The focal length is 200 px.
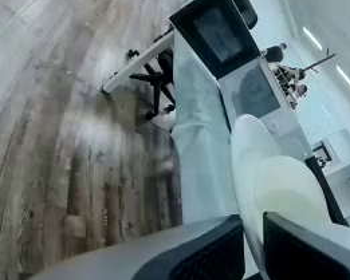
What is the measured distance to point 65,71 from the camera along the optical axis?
1.24 m

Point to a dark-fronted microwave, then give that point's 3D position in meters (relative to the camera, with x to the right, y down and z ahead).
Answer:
[215,32], at (0.141, -0.434, 0.746)

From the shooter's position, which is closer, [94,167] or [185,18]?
[185,18]

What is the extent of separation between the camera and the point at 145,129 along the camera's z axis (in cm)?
165.6

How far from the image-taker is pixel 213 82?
90.4cm

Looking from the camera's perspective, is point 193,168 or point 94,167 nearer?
point 193,168

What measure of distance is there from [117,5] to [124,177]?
5.997 feet

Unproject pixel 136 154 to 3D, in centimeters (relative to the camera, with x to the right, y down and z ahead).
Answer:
(-26.8, 10.1, 146.1)

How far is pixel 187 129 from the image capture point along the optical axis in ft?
2.10

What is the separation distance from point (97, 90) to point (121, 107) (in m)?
0.21

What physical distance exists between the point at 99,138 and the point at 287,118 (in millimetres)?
1071

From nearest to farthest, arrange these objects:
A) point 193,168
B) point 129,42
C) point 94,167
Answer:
point 193,168 < point 94,167 < point 129,42

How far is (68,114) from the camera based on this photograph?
3.824 ft

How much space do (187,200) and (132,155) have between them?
0.93m

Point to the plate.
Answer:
(260,176)

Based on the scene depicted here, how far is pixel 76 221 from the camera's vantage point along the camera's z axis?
3.106ft

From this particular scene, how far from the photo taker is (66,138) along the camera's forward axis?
1.09 m

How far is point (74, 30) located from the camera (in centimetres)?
141.0

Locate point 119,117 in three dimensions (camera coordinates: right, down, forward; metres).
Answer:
(-0.390, -0.155, 1.489)
